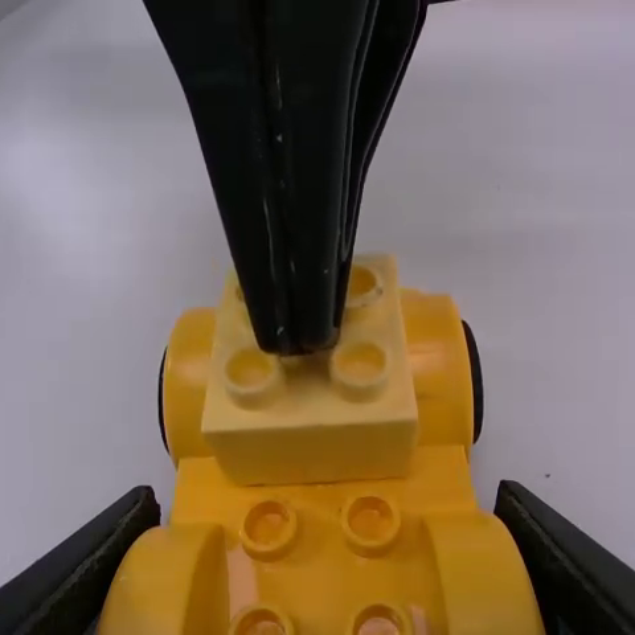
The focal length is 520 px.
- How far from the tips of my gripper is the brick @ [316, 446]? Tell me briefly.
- About 0.019 m straight-line.
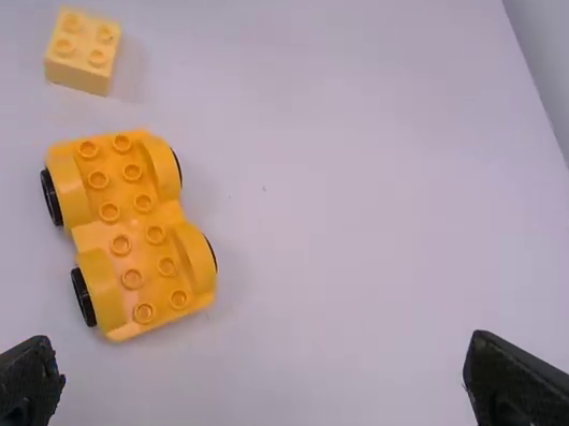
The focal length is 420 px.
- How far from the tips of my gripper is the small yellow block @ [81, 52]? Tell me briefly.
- About 0.188 m straight-line.
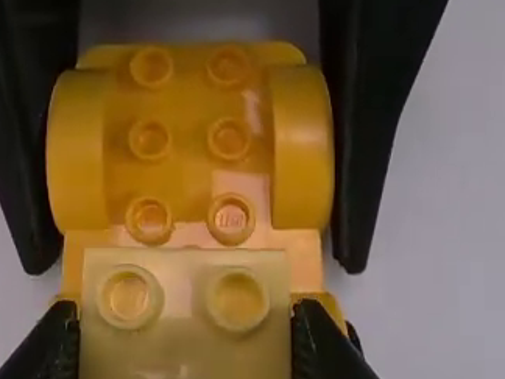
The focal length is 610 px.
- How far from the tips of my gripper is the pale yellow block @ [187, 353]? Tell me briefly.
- About 0.004 m straight-line.
